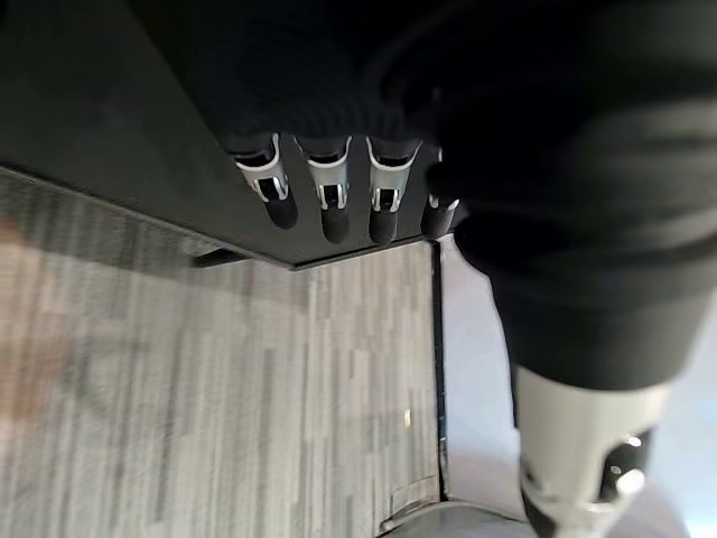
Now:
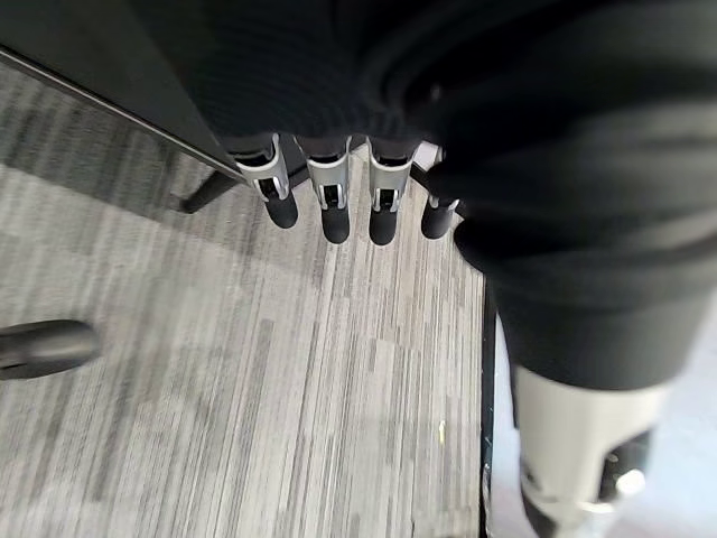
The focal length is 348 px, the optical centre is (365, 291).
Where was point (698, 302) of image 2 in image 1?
on the gripper
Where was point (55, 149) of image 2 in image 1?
[85, 229]
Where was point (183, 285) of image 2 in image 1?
[200, 331]
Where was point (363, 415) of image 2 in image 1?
[348, 415]
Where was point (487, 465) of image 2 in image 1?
[443, 439]
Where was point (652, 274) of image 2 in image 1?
on the gripper
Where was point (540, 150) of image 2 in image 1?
on the gripper
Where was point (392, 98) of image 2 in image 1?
on the gripper
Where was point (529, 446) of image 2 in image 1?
on the gripper
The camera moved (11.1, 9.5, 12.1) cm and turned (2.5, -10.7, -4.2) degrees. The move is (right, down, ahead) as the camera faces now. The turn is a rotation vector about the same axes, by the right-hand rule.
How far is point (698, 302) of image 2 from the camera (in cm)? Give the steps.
In image 1: it moves with the camera, so can't triangulate
Estimated depth ≈ 5.9 cm
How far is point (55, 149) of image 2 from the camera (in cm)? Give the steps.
In image 1: (85, 229)
Lens distortion: small
Corrected for the turn = (85, 229) rotated by (-2.5, 10.7, 4.2) degrees = (184, 235)
Shift in x = 184 - 55 = 129 px
Pixels from centre = 184 - 365 = -181 px
Depth = (focal length * move right - pixels from centre * move ahead) / shift = (348 * 11.1 - (-181) * 12.1) / 129 = (3862.8 - (-2190.1)) / 129 = 6052.9 / 129 = 46.9 cm
